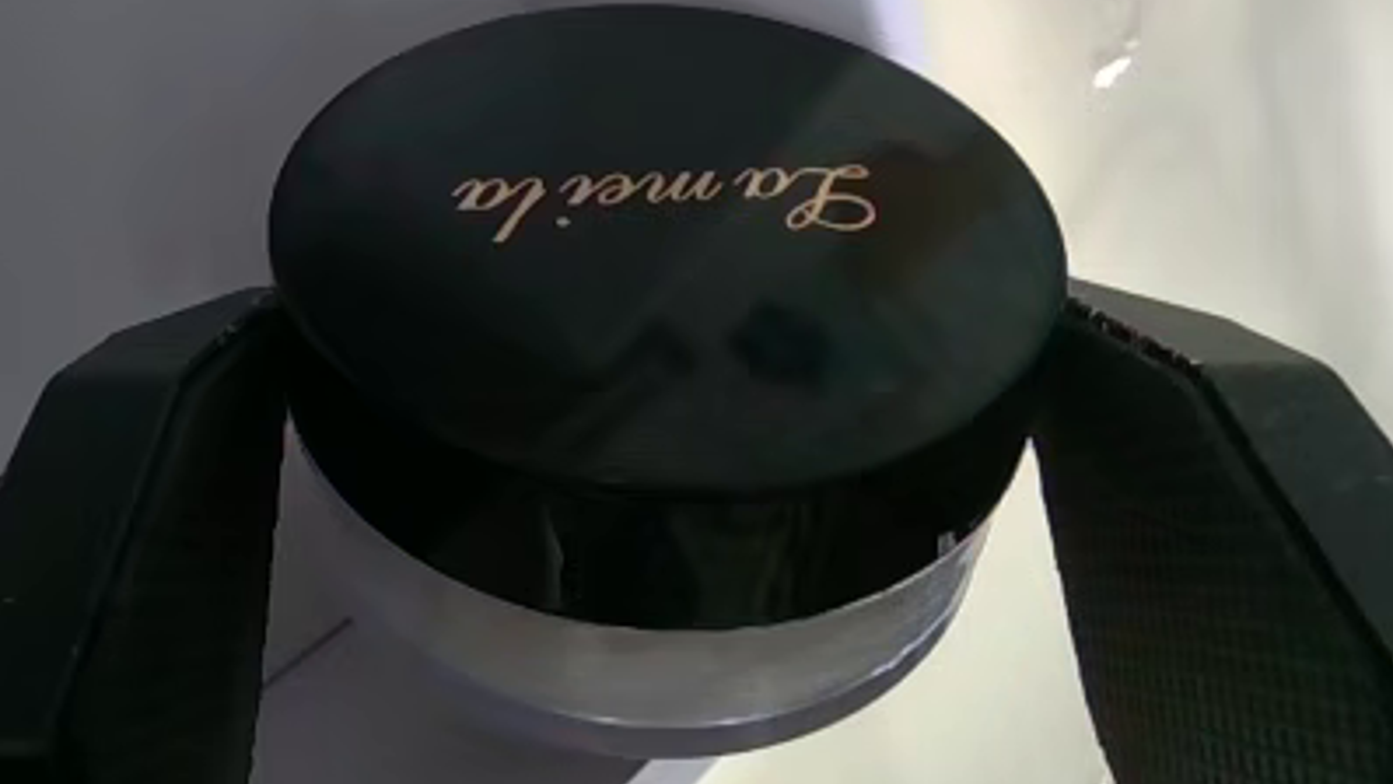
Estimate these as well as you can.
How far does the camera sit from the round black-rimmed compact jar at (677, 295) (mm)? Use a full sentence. Along the camera's viewing axis, the round black-rimmed compact jar at (677, 295) is 83 mm out.
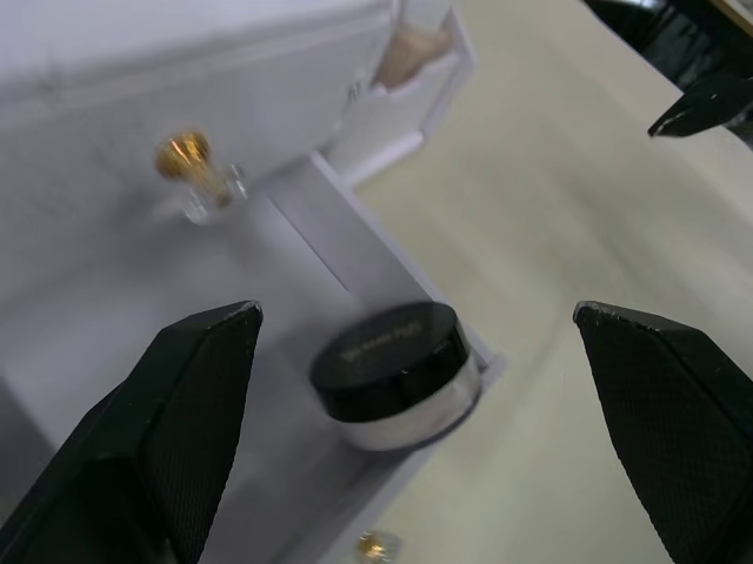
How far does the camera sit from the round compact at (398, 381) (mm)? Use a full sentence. Along the camera's viewing axis, the round compact at (398, 381) is 140 mm out.
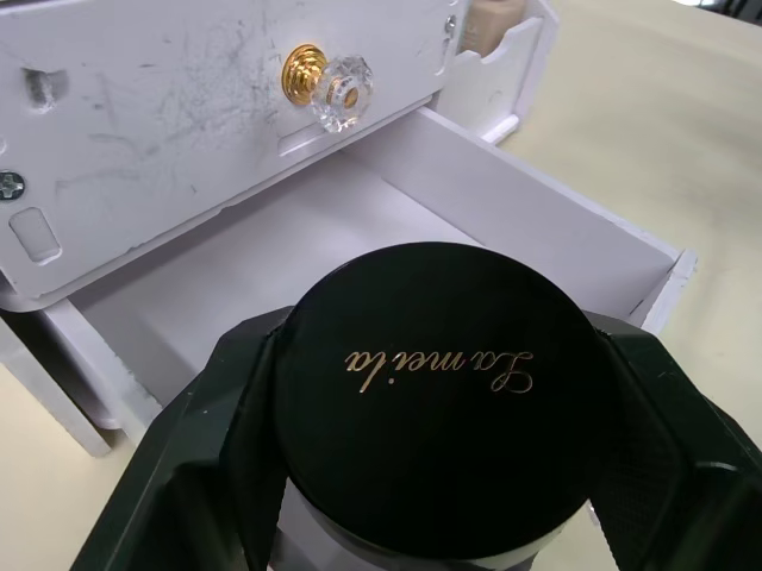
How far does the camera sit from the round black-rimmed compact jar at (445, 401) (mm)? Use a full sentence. Along the camera's viewing axis, the round black-rimmed compact jar at (445, 401) is 68 mm out.
